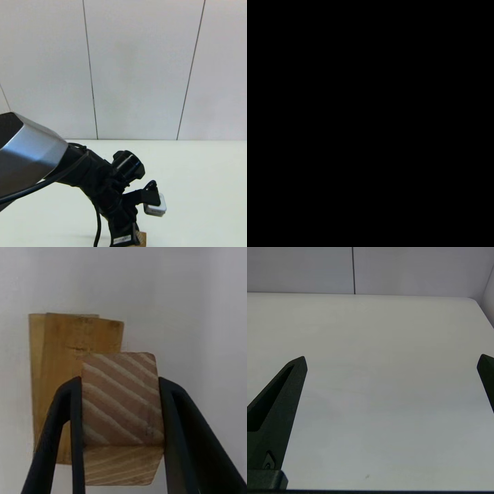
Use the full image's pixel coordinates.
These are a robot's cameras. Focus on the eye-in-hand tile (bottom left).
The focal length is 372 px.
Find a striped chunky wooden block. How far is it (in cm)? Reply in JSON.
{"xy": [120, 416], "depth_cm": 11.2}
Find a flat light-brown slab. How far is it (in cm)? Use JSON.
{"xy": [59, 366], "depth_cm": 14.8}
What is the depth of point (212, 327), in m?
0.184
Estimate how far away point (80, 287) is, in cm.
17.2
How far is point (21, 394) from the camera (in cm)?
18.2
